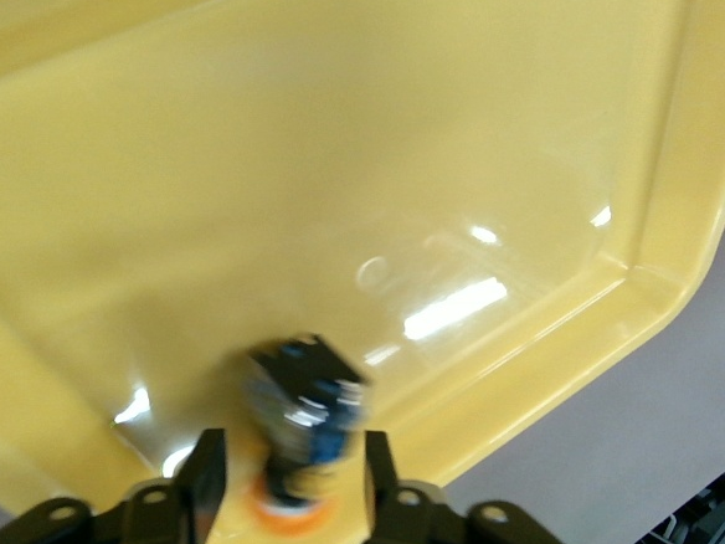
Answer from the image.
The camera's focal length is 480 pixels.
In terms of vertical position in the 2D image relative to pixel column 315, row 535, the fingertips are further up.
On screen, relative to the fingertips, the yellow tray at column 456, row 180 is higher.
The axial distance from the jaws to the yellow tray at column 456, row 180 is 4.0cm.
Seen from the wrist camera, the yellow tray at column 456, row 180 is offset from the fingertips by 6.2cm to the right.
